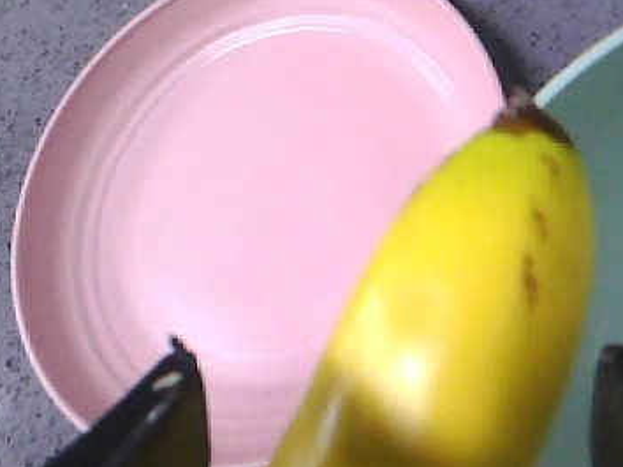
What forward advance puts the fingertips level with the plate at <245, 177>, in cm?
Approx. 22.2 cm.

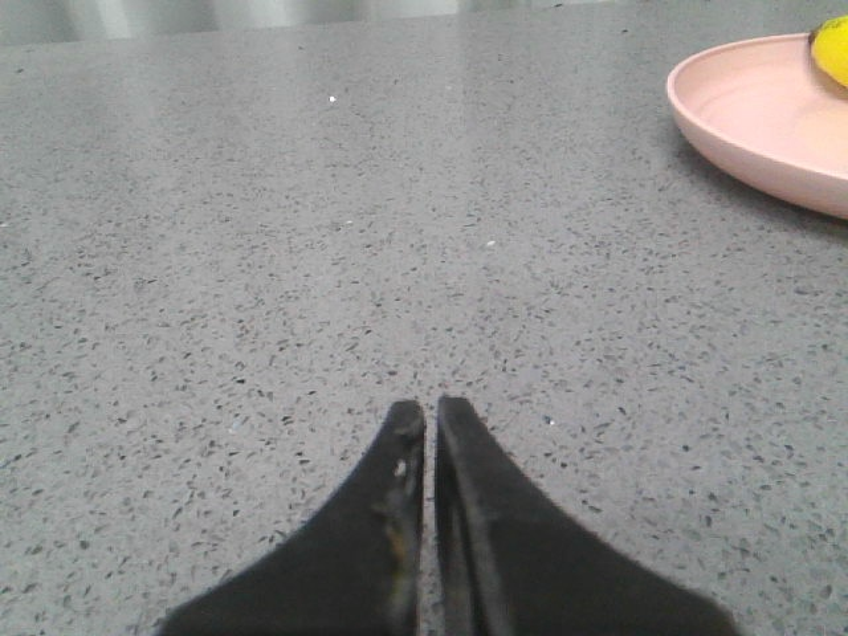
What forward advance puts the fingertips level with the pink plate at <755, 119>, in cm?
Approx. 23.9 cm.

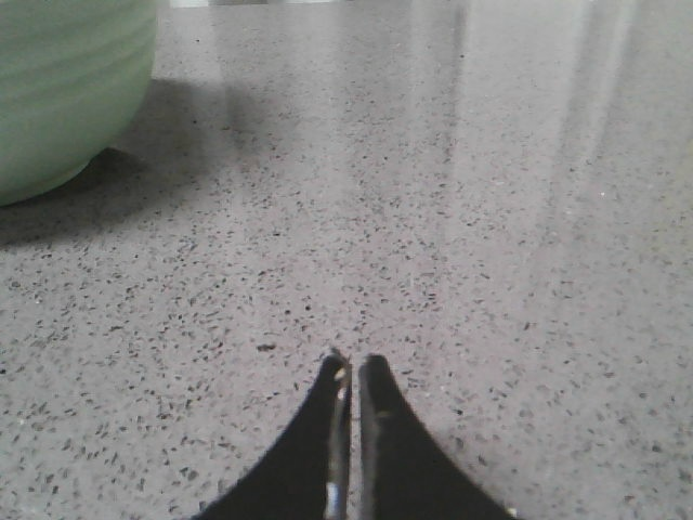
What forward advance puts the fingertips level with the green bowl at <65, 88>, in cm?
Approx. 11.8 cm.

